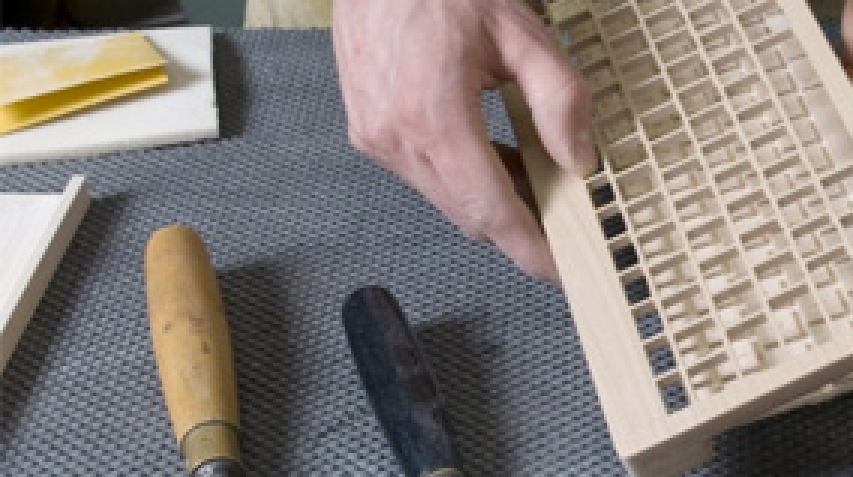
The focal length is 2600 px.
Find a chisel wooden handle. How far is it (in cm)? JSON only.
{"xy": [193, 346], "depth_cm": 136.3}
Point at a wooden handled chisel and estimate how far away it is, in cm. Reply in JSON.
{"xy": [217, 472], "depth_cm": 130.0}
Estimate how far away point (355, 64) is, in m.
1.397
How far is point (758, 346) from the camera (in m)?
1.232
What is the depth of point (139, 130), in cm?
155.5
